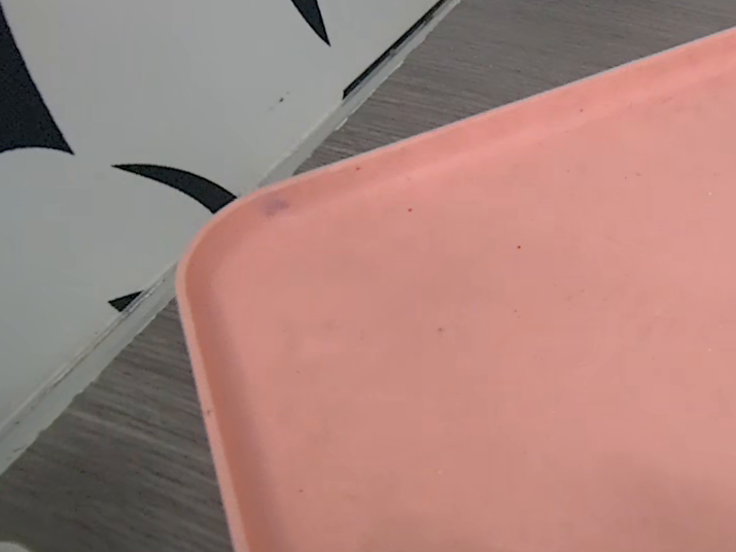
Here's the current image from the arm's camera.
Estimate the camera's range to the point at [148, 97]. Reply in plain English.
Looking through the camera, the point at [148, 97] is about 0.321 metres away.

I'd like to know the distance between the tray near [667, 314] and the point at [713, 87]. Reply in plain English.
Measured point to point, the tray near [667, 314] and the point at [713, 87] are 0.127 metres apart.

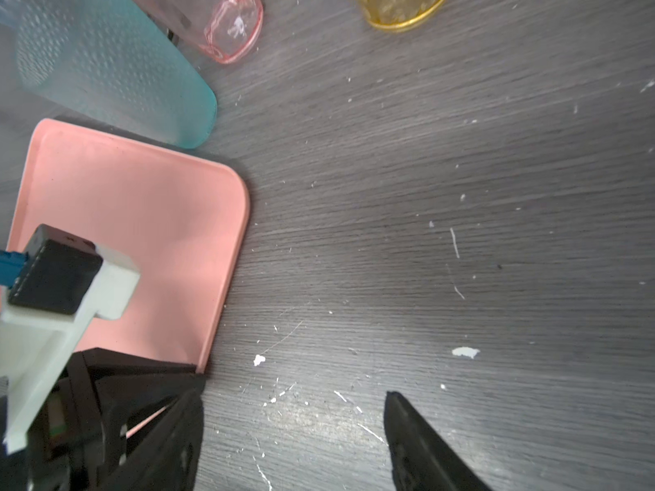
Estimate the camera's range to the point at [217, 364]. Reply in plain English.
Looking through the camera, the point at [217, 364] is about 0.214 metres away.

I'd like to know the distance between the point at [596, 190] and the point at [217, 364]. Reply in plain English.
Measured point to point, the point at [596, 190] and the point at [217, 364] are 0.255 metres apart.

